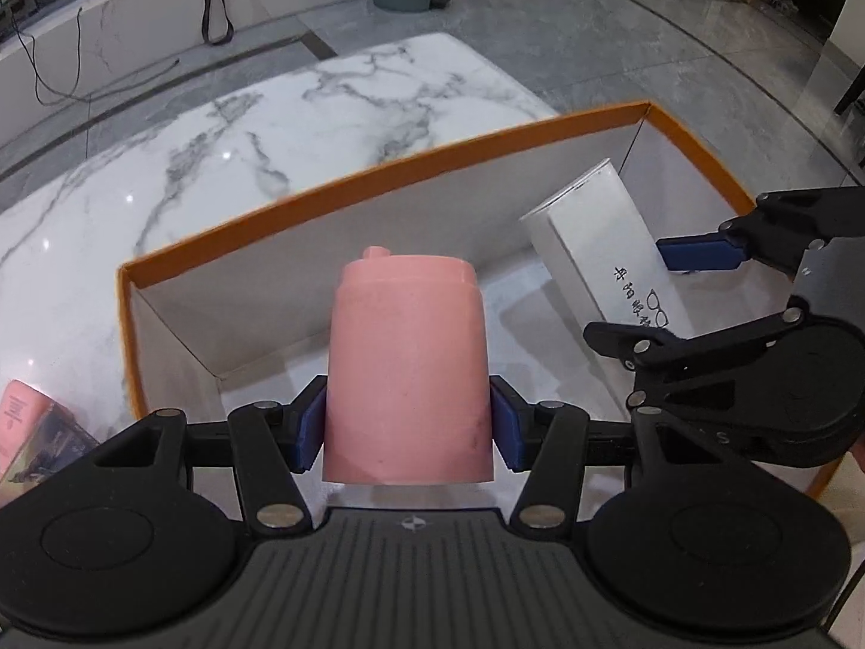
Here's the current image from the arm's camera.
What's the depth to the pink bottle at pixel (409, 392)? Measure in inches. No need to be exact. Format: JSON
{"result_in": 5}
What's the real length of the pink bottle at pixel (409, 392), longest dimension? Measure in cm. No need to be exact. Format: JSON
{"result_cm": 7}
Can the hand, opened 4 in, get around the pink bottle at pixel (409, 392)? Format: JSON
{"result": true}
